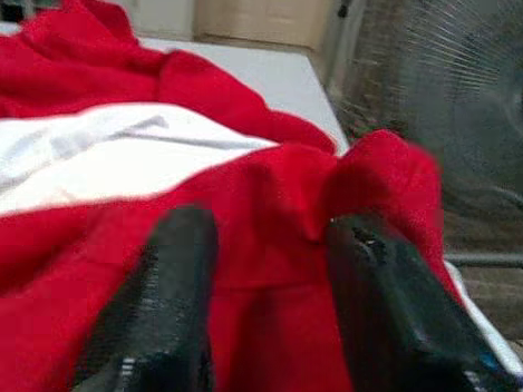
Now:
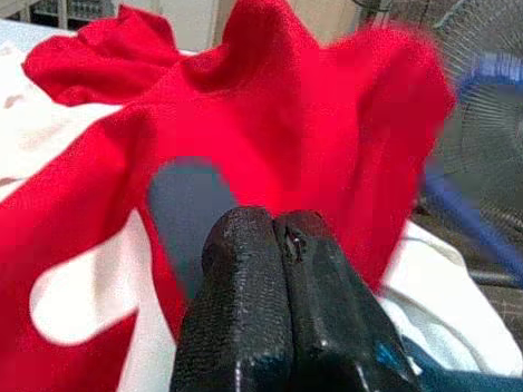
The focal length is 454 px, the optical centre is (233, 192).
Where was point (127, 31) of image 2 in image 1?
[70, 24]
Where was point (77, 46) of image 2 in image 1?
[11, 45]
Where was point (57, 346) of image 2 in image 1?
out of view
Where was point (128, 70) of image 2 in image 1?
[58, 73]
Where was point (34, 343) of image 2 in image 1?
out of view
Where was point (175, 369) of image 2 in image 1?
on the gripper
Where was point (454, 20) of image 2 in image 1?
out of view
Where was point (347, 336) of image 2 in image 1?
on the gripper
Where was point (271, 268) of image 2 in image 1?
on the gripper
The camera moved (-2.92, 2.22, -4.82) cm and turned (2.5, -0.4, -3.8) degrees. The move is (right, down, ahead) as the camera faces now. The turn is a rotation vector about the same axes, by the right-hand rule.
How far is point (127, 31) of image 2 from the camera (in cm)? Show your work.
Match in image 1: (70, 24)
Lens distortion: small
With the camera's turn undone = (70, 24) rotated by (-2.5, 0.4, 3.8) degrees = (87, 36)
Shift in x = 87 − 127 = -40 px
Pixels from centre = 87 − 233 = -146 px
Depth = (focal length × move right − pixels from centre × move ahead) ÷ shift = (454 × (-2.92) − (-146) × (-4.82)) ÷ (-40) = (-1325.68 − 703.72) ÷ (-40) = -2029.4 ÷ (-40) = 50.7 cm
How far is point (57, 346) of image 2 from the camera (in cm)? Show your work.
Match in image 1: out of view, so can't triangulate
Depth by eye ≈ 12.7 cm
